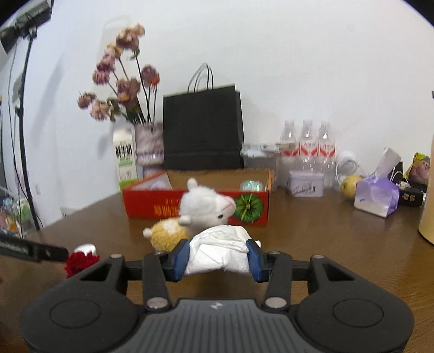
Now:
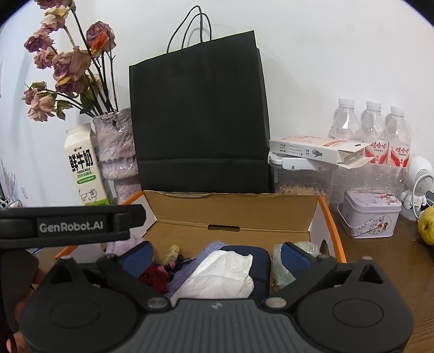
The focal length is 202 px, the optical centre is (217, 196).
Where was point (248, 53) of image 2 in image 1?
[231, 96]
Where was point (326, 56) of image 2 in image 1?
[279, 94]
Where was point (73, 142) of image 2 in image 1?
[119, 138]
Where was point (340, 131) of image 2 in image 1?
[286, 139]
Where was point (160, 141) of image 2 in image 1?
[180, 142]
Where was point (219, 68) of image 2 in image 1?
[216, 103]
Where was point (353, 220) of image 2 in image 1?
[291, 185]
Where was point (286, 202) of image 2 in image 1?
[250, 175]
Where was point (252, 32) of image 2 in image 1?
[234, 85]
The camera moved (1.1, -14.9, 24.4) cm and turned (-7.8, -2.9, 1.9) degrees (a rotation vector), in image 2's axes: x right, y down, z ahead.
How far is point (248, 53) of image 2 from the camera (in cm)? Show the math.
Match in image 1: (231, 96)
Lens distortion: too large to triangulate
Depth ~ 22.7 cm
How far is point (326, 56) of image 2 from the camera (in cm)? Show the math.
Match in image 1: (279, 94)
Lens distortion: too large to triangulate
Depth ~ 27.7 cm
